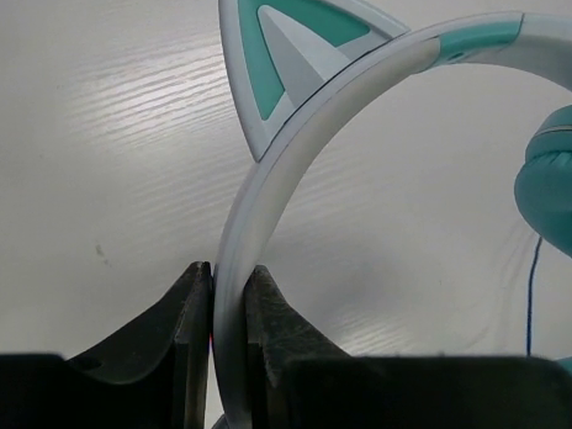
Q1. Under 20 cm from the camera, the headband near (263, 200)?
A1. yes

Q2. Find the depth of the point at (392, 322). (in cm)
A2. 31.1 cm

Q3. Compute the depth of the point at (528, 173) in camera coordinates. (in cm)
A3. 15.7 cm

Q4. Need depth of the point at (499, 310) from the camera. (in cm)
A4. 33.8 cm

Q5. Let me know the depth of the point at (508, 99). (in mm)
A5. 353 mm

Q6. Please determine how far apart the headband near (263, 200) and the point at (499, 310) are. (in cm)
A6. 26.9 cm

